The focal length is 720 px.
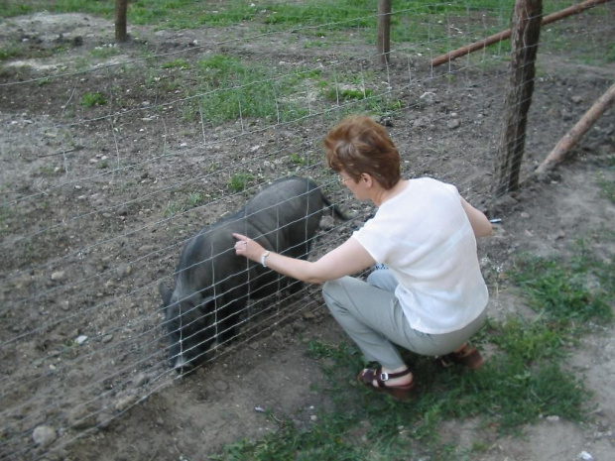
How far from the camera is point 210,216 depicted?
5.13m

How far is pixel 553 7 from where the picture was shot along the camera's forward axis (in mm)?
9867

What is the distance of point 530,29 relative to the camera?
4.91m

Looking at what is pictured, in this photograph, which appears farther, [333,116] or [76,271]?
[333,116]

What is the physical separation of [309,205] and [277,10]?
6.72 m

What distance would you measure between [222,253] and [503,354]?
5.16 ft

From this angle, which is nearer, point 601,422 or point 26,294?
point 601,422

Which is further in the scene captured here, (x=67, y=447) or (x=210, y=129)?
(x=210, y=129)

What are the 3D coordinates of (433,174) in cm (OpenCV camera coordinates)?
(98, -43, 558)

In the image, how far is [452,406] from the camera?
11.2 feet

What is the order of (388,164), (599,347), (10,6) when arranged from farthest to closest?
(10,6) > (599,347) > (388,164)

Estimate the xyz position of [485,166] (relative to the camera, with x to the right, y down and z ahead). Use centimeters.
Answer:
(141, -51, 569)

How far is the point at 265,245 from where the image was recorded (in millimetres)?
4074

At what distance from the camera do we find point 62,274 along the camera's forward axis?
459 centimetres

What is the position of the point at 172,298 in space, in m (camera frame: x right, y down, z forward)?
(-0.72, 0.36, 3.83)

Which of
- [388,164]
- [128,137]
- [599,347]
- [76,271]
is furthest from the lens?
[128,137]

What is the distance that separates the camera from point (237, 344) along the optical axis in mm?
4008

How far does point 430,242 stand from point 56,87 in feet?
19.5

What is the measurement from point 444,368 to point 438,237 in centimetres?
93

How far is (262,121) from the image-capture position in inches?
259

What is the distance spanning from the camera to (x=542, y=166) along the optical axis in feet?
18.6

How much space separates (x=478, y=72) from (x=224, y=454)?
19.1ft

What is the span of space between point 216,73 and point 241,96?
109cm
